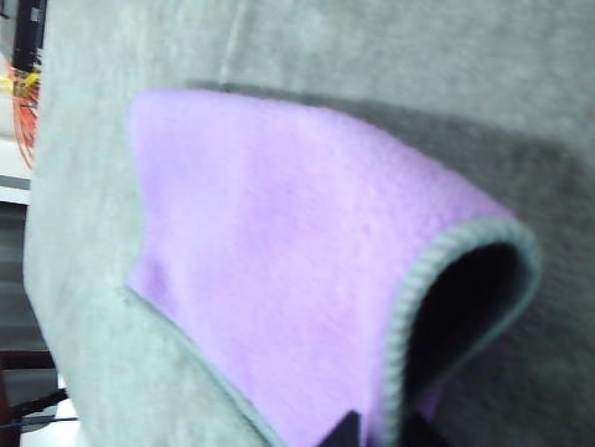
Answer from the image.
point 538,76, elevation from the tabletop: 0.000m
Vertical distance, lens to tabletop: 0.100m
